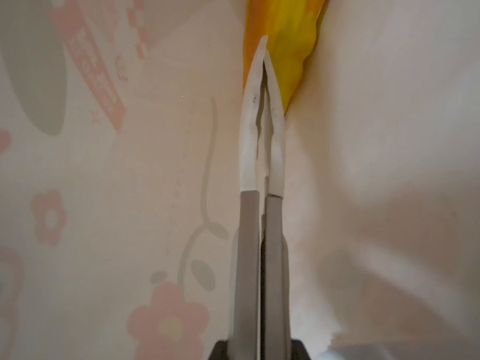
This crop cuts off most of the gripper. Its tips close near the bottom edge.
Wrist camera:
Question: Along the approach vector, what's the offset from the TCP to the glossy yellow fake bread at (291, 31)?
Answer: 125 millimeters

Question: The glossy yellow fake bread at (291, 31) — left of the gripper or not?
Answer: No

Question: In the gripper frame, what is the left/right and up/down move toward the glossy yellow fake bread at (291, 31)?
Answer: Right 26 millimeters, then up 107 millimeters

